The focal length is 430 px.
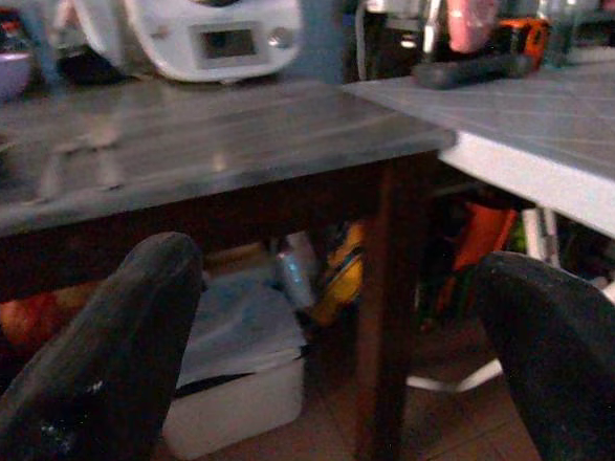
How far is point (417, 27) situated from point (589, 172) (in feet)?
1.827

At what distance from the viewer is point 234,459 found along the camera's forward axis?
90.1 cm

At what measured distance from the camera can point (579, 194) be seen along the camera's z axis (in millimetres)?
337

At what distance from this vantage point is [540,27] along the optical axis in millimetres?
722

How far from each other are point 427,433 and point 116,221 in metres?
0.838

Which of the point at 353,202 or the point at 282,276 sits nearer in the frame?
the point at 353,202

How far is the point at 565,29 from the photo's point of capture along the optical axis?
75.4 centimetres

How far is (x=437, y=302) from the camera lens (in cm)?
108.3

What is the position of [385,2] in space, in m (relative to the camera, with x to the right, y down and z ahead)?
(0.146, -0.428, 0.799)

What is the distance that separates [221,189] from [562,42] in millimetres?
724

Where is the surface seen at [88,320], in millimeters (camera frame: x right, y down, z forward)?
(-34, 14, 66)

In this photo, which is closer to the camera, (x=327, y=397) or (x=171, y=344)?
(x=171, y=344)

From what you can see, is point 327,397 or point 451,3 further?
point 327,397

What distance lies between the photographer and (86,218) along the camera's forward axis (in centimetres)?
35.2

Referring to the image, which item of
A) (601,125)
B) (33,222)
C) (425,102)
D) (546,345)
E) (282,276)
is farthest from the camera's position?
(282,276)

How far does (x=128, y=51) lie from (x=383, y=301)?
2.397 ft

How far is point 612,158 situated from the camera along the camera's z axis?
359 mm

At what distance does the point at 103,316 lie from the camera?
0.219 feet

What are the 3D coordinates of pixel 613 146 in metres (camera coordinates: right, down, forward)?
(0.282, -0.078, 0.387)

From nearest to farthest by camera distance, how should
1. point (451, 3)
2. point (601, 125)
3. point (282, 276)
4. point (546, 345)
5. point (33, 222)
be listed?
1. point (546, 345)
2. point (33, 222)
3. point (601, 125)
4. point (451, 3)
5. point (282, 276)

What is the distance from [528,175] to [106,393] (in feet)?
1.315

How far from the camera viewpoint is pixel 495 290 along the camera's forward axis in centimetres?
9.3

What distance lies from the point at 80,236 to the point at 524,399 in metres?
0.364
